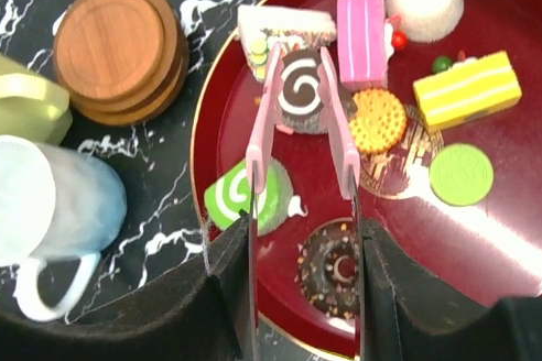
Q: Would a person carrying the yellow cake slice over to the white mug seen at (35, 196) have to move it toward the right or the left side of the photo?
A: Left.
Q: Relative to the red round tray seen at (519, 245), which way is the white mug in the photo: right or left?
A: Left.
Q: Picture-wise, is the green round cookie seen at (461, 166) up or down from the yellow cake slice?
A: Down.
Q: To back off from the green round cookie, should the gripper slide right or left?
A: Left.
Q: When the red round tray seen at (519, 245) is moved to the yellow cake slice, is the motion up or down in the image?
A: Up.
